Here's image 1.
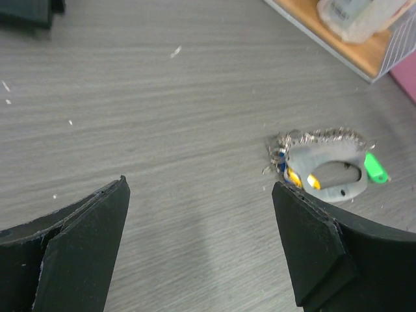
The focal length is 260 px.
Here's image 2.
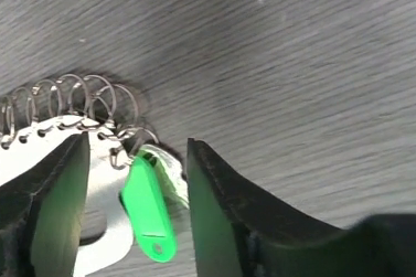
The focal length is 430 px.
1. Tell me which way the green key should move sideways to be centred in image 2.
right
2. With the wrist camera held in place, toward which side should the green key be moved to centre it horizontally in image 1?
left
